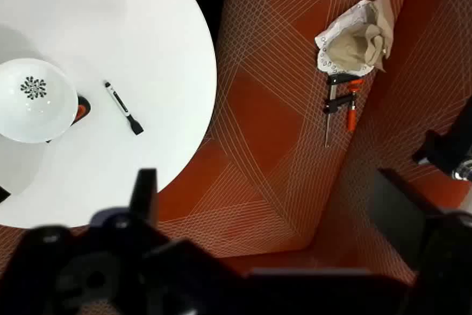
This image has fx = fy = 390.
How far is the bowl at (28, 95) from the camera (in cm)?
66.4
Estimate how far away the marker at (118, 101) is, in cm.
78.6
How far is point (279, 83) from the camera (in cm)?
115.7
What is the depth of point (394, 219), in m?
0.142
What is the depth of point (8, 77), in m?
0.638
